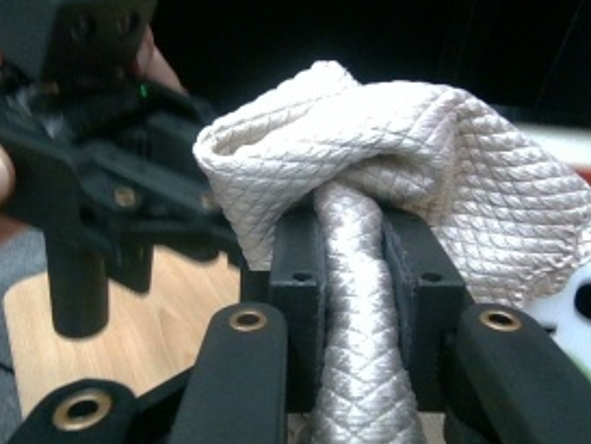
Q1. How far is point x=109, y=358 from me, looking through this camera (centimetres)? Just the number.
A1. 38.4

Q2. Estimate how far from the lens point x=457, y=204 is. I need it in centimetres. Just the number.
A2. 9.8

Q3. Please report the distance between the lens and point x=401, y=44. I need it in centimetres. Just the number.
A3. 148.7

